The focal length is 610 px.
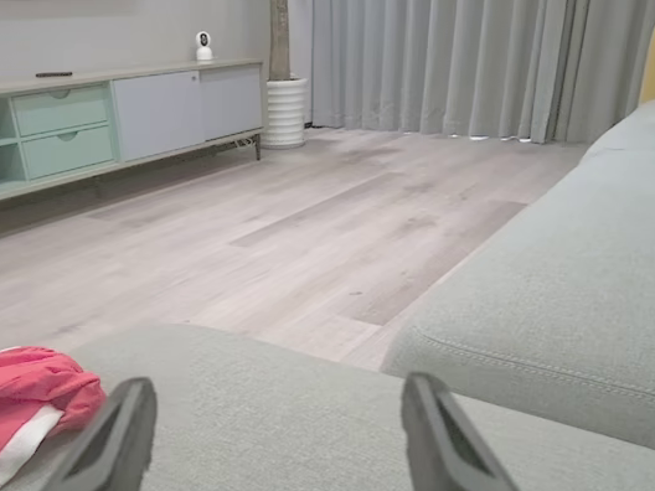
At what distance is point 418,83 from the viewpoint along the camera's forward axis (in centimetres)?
404.1

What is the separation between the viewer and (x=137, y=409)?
9.5 centimetres

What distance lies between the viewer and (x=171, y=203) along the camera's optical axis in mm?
2561

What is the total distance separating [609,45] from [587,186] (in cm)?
270.2

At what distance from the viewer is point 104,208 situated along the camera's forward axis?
8.206 feet

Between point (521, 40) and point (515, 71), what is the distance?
0.160 meters

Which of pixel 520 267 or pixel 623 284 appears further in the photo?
pixel 520 267

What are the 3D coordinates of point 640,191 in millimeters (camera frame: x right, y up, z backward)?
(530, 87, -1114)

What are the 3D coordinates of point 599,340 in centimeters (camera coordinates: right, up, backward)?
(26.7, -9.5, -61.9)

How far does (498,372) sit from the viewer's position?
622mm

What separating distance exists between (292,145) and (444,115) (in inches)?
38.69

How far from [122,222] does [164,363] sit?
6.222ft

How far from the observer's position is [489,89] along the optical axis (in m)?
3.830

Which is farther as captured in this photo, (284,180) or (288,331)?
(284,180)

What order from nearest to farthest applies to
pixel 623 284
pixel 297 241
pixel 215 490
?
pixel 215 490
pixel 623 284
pixel 297 241

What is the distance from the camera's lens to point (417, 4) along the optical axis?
3937mm

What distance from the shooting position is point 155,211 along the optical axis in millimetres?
2452

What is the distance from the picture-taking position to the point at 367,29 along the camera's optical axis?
162.45 inches

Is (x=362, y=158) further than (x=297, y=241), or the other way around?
(x=362, y=158)

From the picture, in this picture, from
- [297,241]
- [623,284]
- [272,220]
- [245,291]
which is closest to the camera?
[623,284]

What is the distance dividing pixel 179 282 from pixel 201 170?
1546 mm

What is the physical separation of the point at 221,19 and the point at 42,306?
2394 mm

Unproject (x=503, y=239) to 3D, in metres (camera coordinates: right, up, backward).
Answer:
(0.252, 0.005, -0.922)
